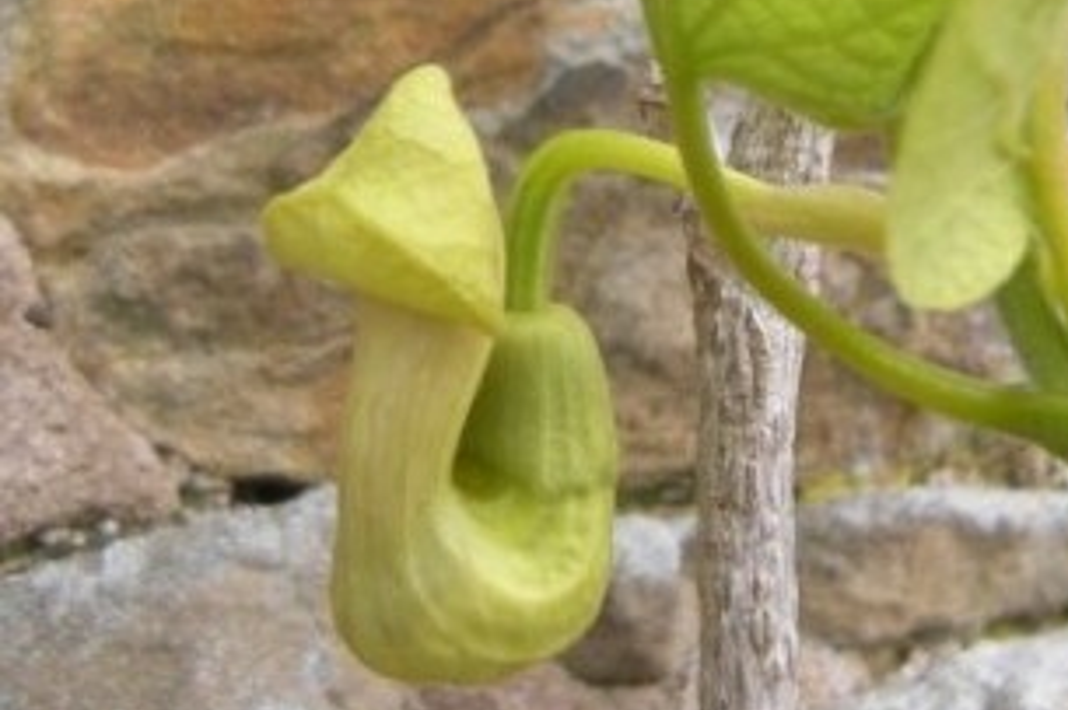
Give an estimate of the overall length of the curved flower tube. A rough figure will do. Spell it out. three centimetres
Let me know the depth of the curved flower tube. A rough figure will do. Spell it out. twenty centimetres
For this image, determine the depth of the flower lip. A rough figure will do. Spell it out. nineteen centimetres
